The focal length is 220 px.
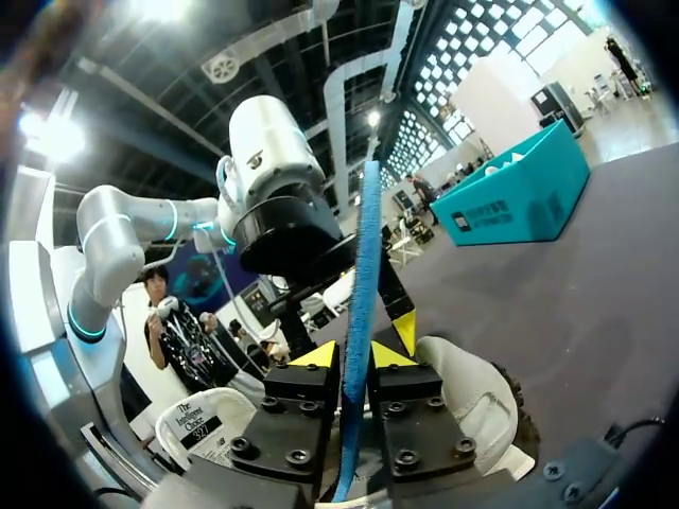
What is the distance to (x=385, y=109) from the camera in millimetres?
6318

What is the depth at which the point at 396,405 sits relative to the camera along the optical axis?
6.5 cm

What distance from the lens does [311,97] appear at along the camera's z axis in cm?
479.4

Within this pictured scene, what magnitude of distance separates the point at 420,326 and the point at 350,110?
23.742 ft

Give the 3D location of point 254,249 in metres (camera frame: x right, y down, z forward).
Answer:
(-0.068, -0.008, 0.141)

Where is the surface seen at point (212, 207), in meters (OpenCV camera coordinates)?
(-0.404, -0.153, 0.534)

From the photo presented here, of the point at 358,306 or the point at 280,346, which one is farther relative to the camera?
the point at 280,346

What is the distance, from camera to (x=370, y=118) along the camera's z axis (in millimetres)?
6454

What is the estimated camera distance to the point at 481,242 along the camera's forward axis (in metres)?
0.470

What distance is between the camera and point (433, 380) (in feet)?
0.235

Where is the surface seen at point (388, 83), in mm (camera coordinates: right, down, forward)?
(1051, -5383, 5133)

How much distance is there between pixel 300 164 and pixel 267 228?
0.102 meters

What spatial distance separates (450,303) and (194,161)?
5871mm

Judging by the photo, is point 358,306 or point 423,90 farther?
point 423,90

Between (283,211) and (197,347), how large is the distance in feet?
4.518

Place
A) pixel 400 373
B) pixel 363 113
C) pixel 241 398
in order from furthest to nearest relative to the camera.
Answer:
pixel 363 113
pixel 241 398
pixel 400 373

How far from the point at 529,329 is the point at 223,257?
1939 mm

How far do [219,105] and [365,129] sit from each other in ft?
16.467

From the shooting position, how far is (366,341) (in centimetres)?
8.4

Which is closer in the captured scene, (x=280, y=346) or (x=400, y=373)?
(x=400, y=373)

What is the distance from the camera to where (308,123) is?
565.7 cm

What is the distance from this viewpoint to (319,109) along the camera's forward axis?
209.73 inches

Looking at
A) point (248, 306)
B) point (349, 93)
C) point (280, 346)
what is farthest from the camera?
point (349, 93)
